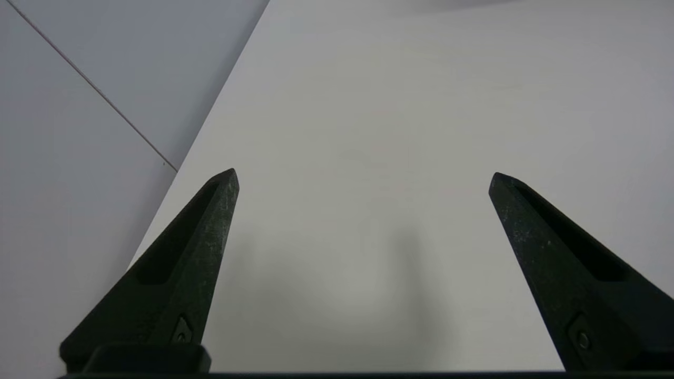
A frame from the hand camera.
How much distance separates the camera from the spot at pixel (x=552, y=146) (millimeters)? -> 218 mm
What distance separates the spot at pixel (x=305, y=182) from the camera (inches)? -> 10.0 in
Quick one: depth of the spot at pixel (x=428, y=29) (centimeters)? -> 33.0 cm
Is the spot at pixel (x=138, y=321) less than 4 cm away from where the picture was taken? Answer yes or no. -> no
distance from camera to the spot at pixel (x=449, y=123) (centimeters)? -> 25.2 cm
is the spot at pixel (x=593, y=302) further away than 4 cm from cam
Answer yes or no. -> yes
